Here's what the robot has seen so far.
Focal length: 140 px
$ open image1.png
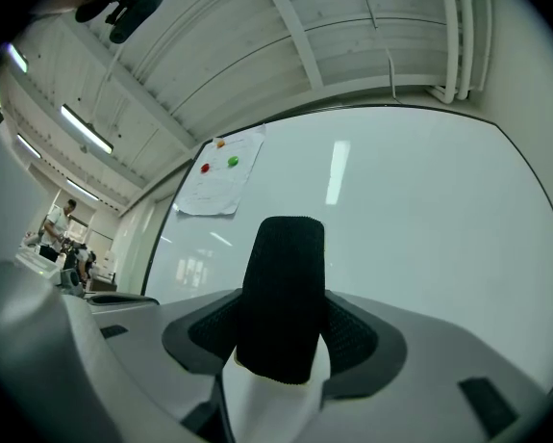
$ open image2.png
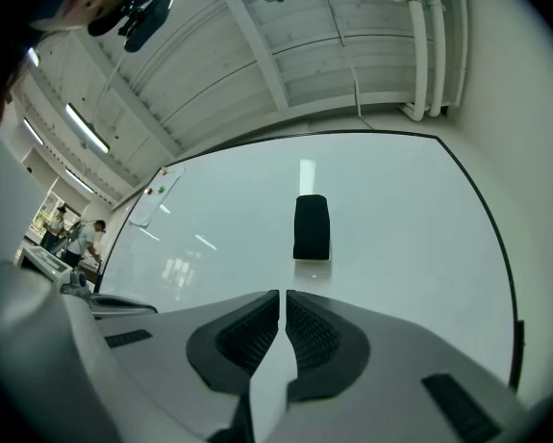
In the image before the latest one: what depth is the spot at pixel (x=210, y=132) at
159 centimeters
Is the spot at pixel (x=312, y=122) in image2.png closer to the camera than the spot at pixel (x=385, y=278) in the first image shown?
no
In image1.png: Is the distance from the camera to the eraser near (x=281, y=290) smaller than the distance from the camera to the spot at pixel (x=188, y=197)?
yes
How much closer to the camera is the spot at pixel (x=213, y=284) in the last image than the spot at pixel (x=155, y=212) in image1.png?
221 centimeters
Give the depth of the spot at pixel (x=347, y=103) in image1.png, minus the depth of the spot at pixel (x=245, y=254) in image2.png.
76 centimeters
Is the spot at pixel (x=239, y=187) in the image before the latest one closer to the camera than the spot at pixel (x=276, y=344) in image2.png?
no
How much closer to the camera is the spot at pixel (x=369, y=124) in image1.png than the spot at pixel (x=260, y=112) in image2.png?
105 centimeters
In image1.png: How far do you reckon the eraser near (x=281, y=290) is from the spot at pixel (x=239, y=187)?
25 centimeters
